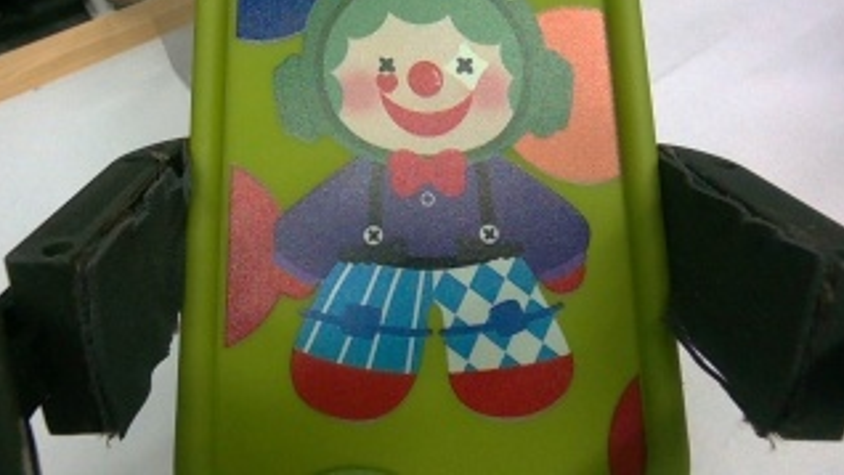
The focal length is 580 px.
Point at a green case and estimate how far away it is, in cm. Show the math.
Pixel: (425, 327)
Opposite edges: (192, 156), (654, 156)
Span in pixels = 654 - 192 = 462 px
Physical span ≈ 7.1 cm
Depth = focal length * physical span / span in pixels = 580 * 7.1 / 462 = 8.9 cm
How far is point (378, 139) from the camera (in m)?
0.089
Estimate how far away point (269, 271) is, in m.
0.086
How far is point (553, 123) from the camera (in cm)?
8.9
